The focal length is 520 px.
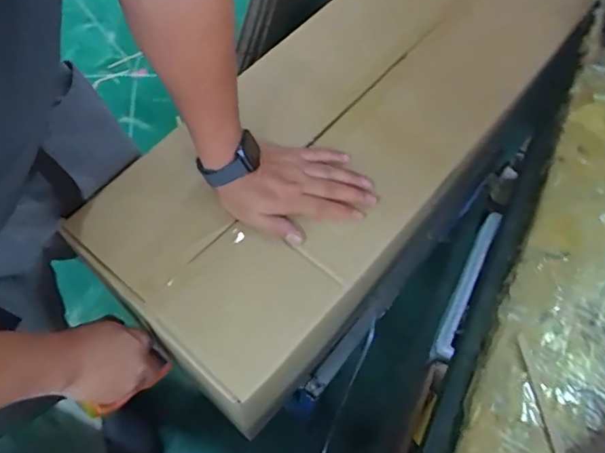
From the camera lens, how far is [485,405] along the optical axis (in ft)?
1.629

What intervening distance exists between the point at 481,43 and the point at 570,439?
610 mm

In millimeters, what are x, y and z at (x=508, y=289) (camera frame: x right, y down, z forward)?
(218, 67, 565)

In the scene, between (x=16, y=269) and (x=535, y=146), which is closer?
(x=16, y=269)

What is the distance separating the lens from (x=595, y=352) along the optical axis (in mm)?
524

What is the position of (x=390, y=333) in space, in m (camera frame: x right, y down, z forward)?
(0.205, 0.254, 1.240)

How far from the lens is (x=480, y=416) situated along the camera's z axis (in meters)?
0.494

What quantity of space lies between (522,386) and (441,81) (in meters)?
0.548

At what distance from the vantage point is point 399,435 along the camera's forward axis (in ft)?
3.475

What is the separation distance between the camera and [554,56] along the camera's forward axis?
0.778 m

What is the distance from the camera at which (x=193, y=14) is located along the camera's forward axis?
41.0 centimetres

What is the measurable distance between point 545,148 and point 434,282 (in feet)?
2.109

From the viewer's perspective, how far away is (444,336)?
1119 mm

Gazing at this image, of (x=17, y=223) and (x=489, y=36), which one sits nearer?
(x=17, y=223)

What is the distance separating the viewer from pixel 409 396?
1072 millimetres

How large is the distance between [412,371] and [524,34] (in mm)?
677

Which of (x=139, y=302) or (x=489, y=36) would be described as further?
(x=489, y=36)

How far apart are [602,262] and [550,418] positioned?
0.594ft

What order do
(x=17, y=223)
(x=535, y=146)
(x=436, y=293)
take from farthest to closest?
(x=436, y=293), (x=535, y=146), (x=17, y=223)

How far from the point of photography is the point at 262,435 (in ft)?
3.894

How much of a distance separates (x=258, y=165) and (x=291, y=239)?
0.306 feet

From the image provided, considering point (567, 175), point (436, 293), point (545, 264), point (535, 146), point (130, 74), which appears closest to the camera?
point (545, 264)

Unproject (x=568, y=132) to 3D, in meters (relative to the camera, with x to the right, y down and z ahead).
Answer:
(0.317, -0.113, 0.643)
